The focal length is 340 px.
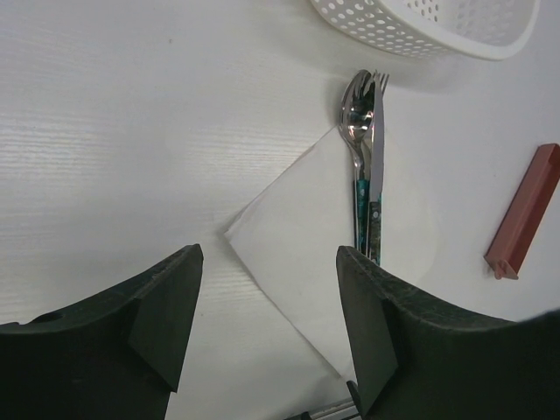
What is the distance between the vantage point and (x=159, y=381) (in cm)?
10.0

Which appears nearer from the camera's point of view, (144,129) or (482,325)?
(482,325)

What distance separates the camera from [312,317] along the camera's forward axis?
0.320 meters

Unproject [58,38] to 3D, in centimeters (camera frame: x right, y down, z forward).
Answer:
(-14.2, -11.2, 21.4)

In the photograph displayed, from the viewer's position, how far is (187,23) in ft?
0.822

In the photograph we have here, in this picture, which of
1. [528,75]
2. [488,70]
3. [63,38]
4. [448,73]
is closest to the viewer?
[63,38]

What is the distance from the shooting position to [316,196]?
0.313 m

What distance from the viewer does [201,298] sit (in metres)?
0.269

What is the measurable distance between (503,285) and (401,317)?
495mm

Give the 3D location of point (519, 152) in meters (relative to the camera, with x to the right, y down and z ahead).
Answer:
(0.329, -0.086, 0.470)

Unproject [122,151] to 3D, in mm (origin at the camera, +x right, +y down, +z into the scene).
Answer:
(-110, -44, 236)

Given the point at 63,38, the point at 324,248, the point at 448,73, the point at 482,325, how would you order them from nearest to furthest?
the point at 482,325 → the point at 63,38 → the point at 324,248 → the point at 448,73

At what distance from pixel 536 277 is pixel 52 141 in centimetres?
62.6

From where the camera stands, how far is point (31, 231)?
21.4 cm

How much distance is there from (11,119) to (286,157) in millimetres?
191

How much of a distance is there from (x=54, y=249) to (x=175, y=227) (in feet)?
0.255

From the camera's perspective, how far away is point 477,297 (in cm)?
44.4

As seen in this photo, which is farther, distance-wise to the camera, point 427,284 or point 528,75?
point 528,75

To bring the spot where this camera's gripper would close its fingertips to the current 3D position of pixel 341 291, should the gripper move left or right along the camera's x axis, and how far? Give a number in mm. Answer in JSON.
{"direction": "right", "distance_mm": 31}

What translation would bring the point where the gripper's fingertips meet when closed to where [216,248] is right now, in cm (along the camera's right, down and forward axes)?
(-4.6, 1.0, 12.2)

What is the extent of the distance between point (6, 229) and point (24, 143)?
0.177 ft

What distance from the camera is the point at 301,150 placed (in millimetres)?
303

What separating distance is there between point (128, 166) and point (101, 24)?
3.70 inches

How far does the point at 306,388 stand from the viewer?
1.063 ft

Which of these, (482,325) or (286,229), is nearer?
(482,325)

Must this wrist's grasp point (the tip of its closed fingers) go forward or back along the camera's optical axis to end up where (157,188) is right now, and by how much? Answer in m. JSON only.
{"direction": "forward", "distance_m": 0.098}

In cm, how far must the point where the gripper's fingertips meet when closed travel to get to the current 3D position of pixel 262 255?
14.3
